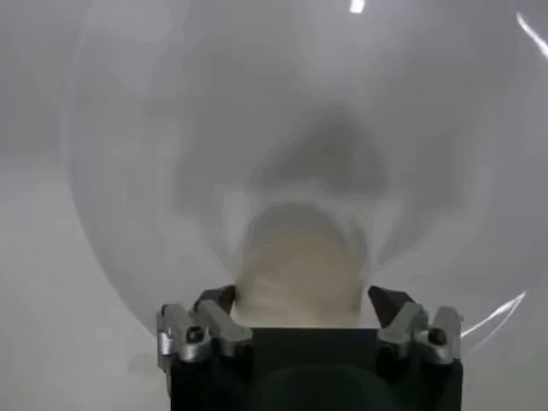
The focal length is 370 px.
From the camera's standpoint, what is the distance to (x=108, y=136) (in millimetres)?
230

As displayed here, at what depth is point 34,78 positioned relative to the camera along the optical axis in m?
0.234

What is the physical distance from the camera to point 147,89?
0.751ft

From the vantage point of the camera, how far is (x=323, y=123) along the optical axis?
0.239 m

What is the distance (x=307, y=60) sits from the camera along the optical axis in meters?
0.233

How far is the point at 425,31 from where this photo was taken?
23.2 cm

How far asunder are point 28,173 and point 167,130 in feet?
0.307

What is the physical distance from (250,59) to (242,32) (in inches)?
0.64

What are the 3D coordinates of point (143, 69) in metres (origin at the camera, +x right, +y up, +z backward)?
(-0.079, 0.082, -0.226)

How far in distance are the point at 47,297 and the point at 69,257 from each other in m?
0.031

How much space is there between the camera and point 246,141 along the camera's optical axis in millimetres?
238

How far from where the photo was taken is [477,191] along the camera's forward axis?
247 mm

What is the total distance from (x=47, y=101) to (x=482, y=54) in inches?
10.94

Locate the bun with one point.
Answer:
[299,275]

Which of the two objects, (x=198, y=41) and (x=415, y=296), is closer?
(x=198, y=41)

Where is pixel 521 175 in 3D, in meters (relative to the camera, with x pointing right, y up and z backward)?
(0.169, 0.020, -0.246)

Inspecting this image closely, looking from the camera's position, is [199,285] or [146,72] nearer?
[146,72]
